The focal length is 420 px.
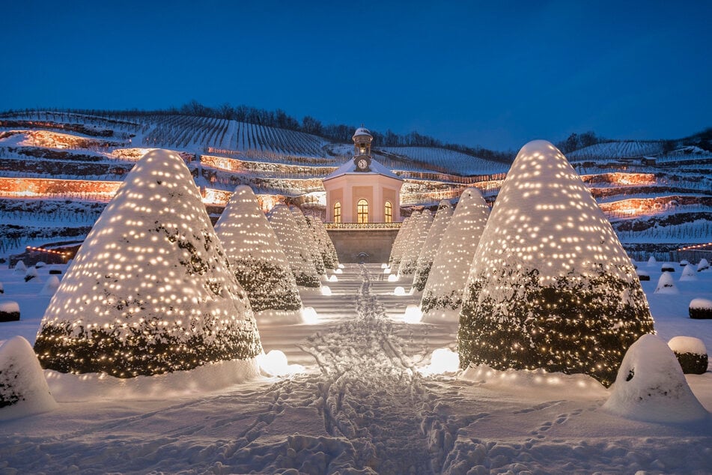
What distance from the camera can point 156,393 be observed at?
13.7ft

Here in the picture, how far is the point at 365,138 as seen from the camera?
1545 inches

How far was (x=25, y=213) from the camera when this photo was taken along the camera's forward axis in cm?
3825

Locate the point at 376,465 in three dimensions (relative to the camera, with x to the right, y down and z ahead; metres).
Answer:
(0.14, 1.57, 2.88)

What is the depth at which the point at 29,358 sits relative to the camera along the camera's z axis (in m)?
3.60

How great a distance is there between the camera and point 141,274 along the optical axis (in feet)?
14.4

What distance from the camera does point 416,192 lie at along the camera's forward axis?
52.7 meters

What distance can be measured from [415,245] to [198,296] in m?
13.4

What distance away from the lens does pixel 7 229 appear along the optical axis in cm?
3597

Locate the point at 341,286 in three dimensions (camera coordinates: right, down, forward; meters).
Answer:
(-0.60, 1.96, 16.75)

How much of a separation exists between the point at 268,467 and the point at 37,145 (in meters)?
57.6

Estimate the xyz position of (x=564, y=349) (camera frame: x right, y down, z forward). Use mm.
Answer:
(2136, 1145, 4289)

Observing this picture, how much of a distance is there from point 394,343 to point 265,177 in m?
47.3

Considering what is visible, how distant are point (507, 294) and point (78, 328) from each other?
4.47 m

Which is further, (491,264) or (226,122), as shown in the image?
(226,122)

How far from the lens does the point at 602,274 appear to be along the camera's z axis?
4.44 metres

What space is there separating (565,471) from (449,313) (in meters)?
6.07

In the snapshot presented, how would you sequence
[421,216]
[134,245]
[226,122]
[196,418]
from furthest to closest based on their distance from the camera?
1. [226,122]
2. [421,216]
3. [134,245]
4. [196,418]

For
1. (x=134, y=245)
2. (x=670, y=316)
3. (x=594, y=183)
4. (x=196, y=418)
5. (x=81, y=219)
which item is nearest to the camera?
(x=196, y=418)

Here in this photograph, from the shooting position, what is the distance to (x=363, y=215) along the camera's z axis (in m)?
38.7

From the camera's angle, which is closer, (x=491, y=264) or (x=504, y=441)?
(x=504, y=441)

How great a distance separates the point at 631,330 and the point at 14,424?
567 cm

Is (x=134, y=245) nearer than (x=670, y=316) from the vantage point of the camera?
Yes
